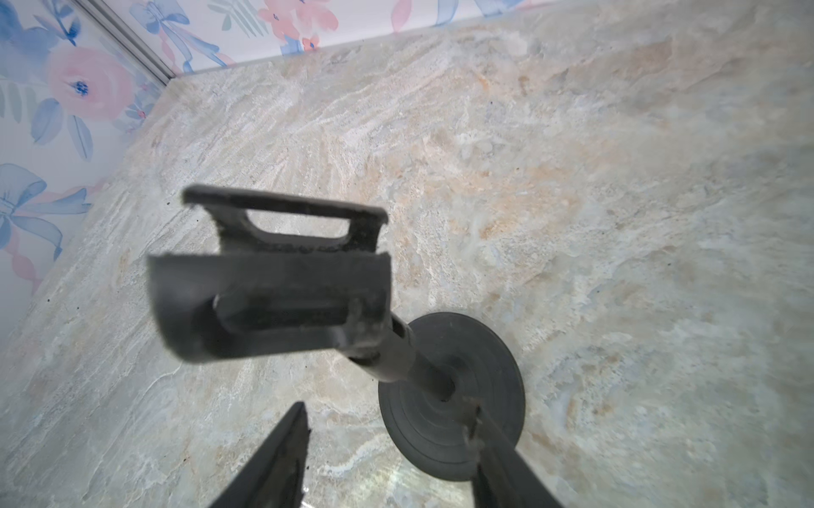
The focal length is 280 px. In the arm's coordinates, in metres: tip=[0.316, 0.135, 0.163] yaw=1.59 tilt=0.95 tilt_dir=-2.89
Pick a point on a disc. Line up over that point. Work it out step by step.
Disc: pixel (456, 341)
Going straight down, the gripper lands at: (448, 409)
Error right in the picture ≈ 0.010 m
Error up in the picture ≈ 0.049 m
Picture right, in the arm's axes = (cos(yaw), sin(yaw)) = (cos(1.59), sin(1.59)) = (-0.019, 1.000)
Picture up, in the arm's axes = (-sin(yaw), cos(yaw)) = (-1.000, -0.019)
Move = error right * picture right + error up * picture up = 0.010 * (-0.019, 1.000) + 0.049 * (-1.000, -0.019) = (-0.049, 0.009) m
New position = tip + move = (0.316, 0.135) + (-0.049, 0.009) = (0.267, 0.144) m
Distance to move = sqrt((-0.049)^2 + 0.009^2) = 0.050 m
Lined up before the move (within 0.02 m)? 0.050 >= 0.02, so no
